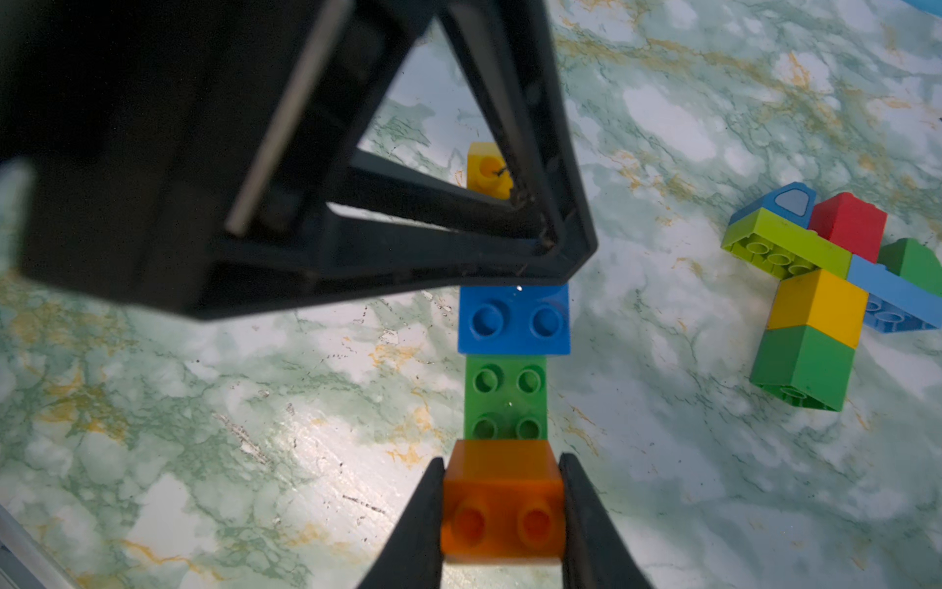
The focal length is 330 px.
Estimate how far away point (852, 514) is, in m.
0.210
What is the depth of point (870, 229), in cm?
22.1
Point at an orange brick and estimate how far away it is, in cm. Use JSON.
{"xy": [505, 516], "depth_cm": 8.1}
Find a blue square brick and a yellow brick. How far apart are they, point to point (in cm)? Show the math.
Blue square brick: pixel (511, 320), depth ≈ 9.4 cm
Yellow brick: pixel (819, 301), depth ≈ 20.7 cm
Difference in the image plane ≈ 20.1 cm
Depth difference = 20.7 − 9.4 = 11.3 cm
Distance = √(difference in the image plane² + depth difference²) = √(20.1² + 11.3²) = 23.1 cm
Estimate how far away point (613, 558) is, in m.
0.061
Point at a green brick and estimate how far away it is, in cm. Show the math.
Location: (505, 381)
Opposite edges: (465, 397), (546, 397)
Size in the image = 546 − 465 = 81 px
Physical size ≈ 2.6 cm
Distance = focal length × physical size / size in the image = 330 × 2.6 / 81 = 10.6 cm
